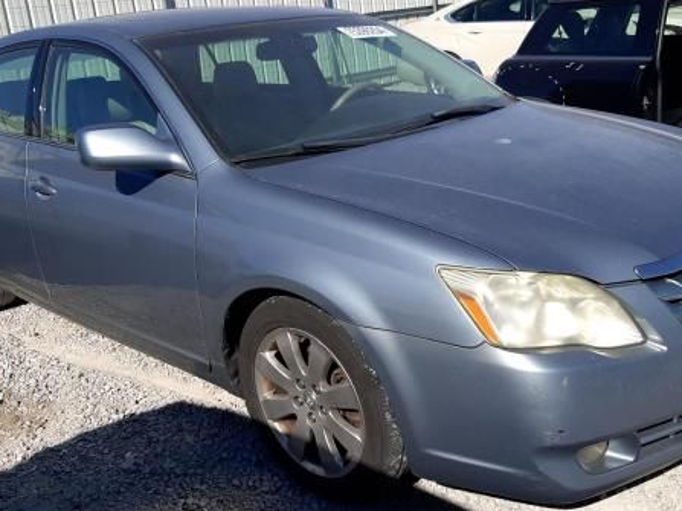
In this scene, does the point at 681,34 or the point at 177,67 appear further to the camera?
the point at 681,34

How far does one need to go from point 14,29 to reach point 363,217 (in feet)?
29.8

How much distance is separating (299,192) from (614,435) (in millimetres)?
1219

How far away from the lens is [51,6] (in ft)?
34.5

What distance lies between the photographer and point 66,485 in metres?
3.24

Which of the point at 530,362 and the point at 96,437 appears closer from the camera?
the point at 530,362

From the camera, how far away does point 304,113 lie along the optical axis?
11.2 feet

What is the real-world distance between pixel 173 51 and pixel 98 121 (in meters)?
0.46

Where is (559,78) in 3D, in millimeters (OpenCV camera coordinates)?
(1493, -1210, 5977)

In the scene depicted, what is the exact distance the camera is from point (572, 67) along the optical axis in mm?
5942

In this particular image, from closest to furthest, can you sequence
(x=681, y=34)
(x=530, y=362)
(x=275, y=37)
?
(x=530, y=362), (x=275, y=37), (x=681, y=34)

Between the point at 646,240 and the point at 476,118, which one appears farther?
the point at 476,118

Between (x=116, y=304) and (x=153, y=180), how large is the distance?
2.13 feet

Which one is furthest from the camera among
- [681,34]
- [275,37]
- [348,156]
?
[681,34]

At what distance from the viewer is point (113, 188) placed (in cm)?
341

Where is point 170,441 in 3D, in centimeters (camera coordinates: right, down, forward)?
(-68, 74, 346)

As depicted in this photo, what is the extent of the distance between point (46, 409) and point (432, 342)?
86.9 inches

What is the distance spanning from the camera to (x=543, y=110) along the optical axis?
382 cm

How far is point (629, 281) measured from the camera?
238 centimetres

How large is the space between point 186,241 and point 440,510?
50.0 inches

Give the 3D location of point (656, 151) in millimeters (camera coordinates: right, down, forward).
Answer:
(1162, -381, 3202)

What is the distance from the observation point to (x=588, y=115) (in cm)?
379

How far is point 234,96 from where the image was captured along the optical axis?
337 cm
